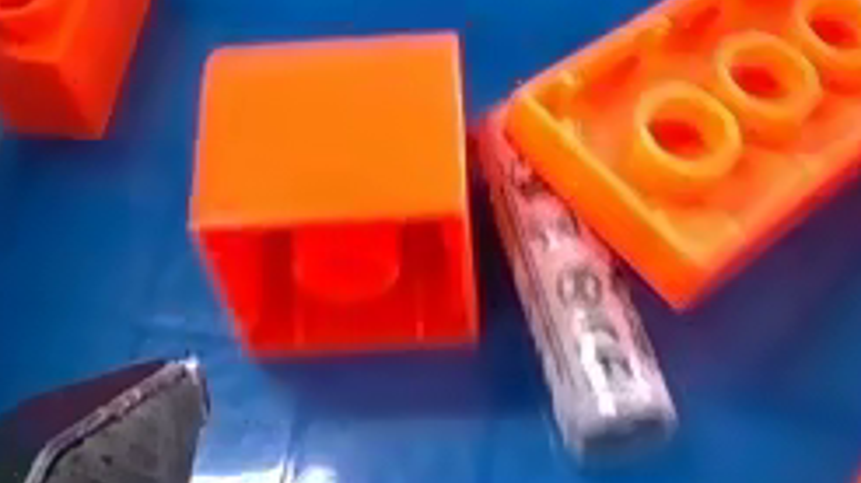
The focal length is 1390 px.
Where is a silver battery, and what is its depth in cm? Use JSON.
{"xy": [600, 369], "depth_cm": 17.0}
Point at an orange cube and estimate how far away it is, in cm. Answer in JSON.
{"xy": [330, 152], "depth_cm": 16.8}
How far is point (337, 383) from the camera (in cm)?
18.5
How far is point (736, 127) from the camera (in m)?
0.176
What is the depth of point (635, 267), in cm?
17.5
